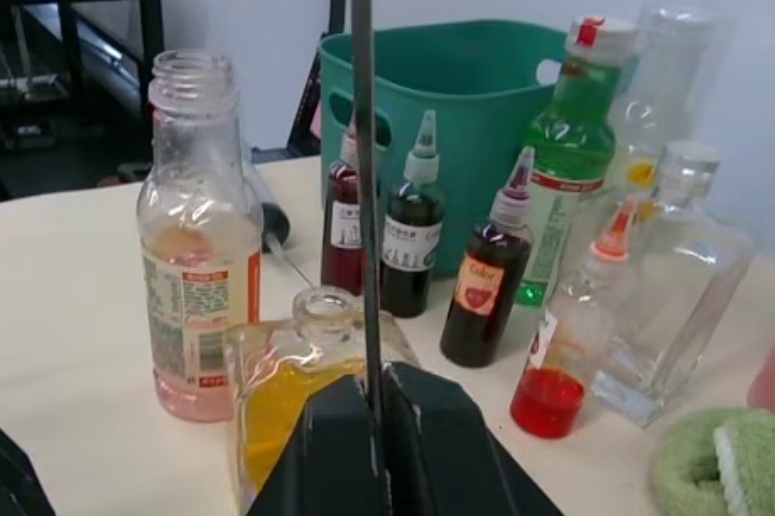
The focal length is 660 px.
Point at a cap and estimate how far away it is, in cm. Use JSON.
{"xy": [601, 39], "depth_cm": 39.3}
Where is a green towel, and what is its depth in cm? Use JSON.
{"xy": [758, 481], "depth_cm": 29.9}
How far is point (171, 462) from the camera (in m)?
0.355
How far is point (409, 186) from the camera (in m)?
0.424
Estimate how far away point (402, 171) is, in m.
0.443
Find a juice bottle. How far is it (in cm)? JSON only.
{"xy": [571, 137], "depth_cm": 42.3}
